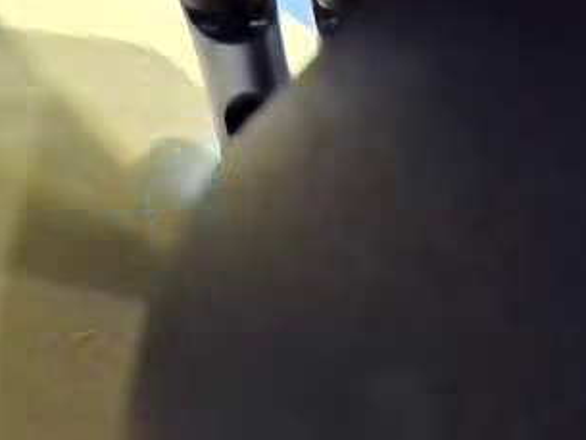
Which of the surface at [24, 145] and the surface at [510, 319] is the camera farther from?
a. the surface at [24, 145]
b. the surface at [510, 319]
a
Which of the surface at [206, 171] and the surface at [521, 377] is the camera farther from?
a. the surface at [206, 171]
b. the surface at [521, 377]
a
Which of the surface at [181, 394] and the surface at [104, 208] is the camera farther from?
a. the surface at [181, 394]
b. the surface at [104, 208]
b
Give the depth of the surface at [93, 79] relative to the camera.
a. 200 millimeters
b. 100 millimeters
b
Now find how far the surface at [24, 145] is from the surface at [510, 319].
a. 67 millimeters
b. 273 millimeters
c. 135 millimeters
a
Now find how far the surface at [521, 377] is from the surface at [93, 79].
a. 79 millimeters
b. 173 millimeters
a
